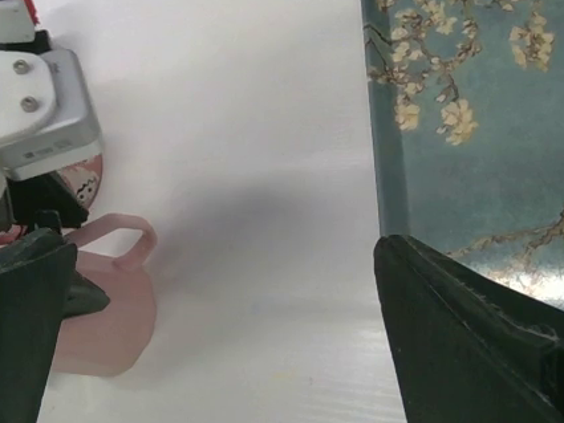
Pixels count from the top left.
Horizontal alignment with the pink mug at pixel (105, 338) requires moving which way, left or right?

Horizontally, the pink mug at pixel (105, 338) is offset from the gripper to the left.

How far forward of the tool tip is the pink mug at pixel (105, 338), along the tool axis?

The axial distance from the jaws to the pink mug at pixel (105, 338) is 8.0 centimeters.

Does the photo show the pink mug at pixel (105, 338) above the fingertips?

No.

